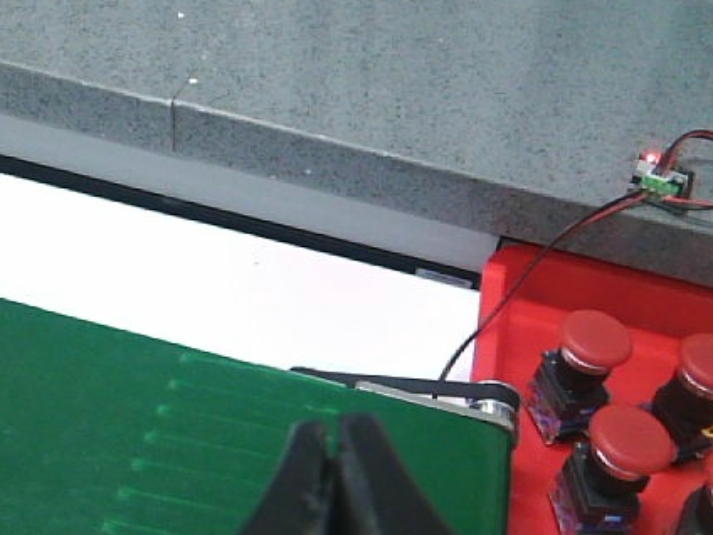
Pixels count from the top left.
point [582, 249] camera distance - 515 millimetres.
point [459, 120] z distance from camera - 541 millimetres.
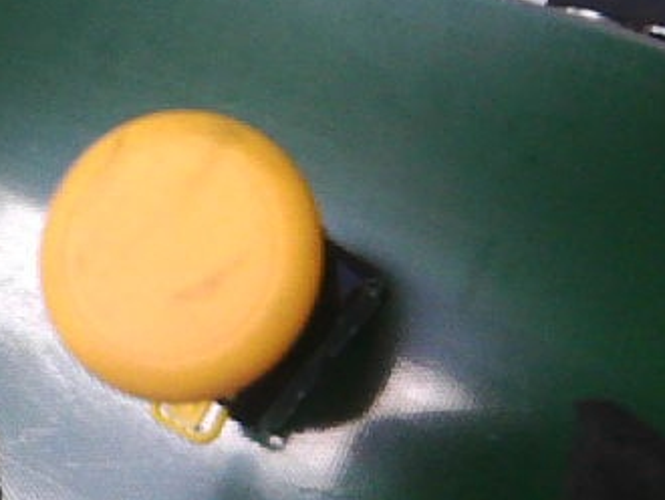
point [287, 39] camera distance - 207 millimetres.
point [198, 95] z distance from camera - 207 millimetres.
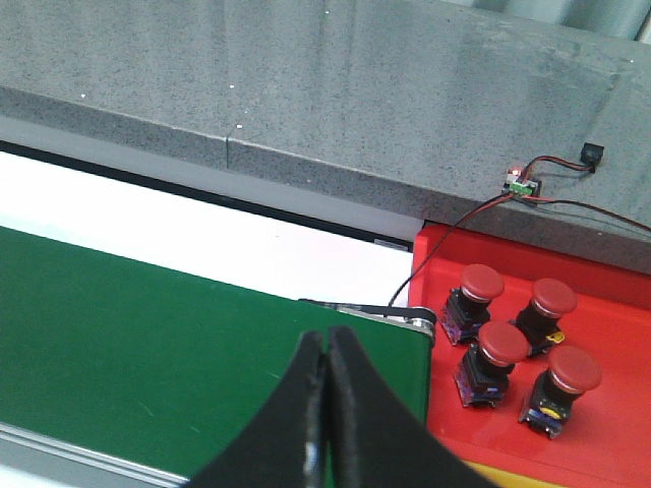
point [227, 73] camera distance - 617 millimetres.
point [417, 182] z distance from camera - 497 millimetres.
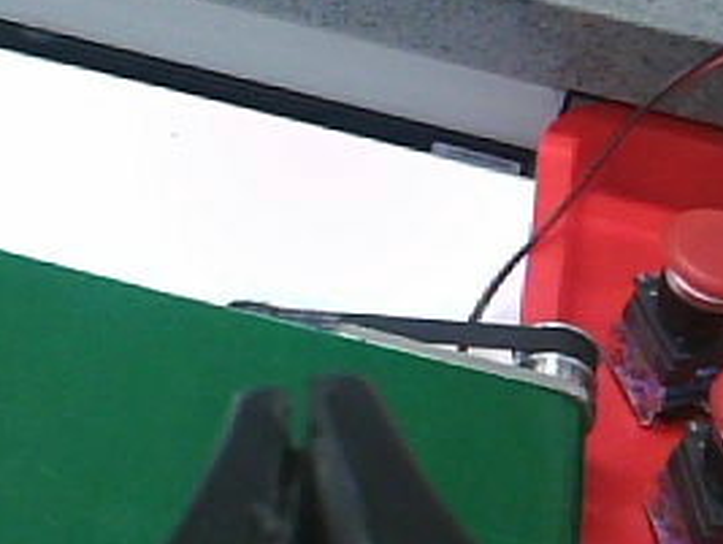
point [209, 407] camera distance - 376 millimetres.
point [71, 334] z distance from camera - 384 millimetres.
